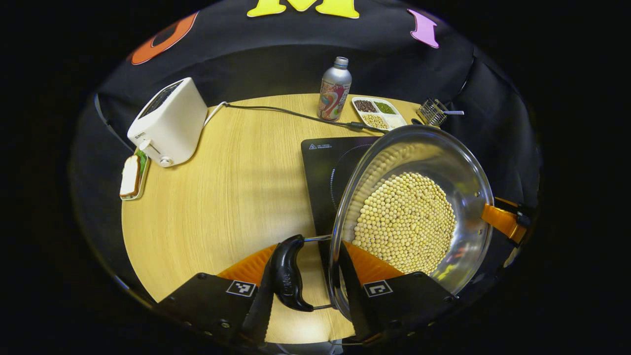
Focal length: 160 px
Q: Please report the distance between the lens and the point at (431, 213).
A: 17.2 centimetres
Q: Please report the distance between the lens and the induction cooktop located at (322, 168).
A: 24.4 centimetres
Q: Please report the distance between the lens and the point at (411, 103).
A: 47.1 centimetres
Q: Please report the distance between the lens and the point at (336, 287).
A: 9.1 centimetres
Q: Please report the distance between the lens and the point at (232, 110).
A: 36.8 centimetres
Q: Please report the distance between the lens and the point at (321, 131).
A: 34.8 centimetres
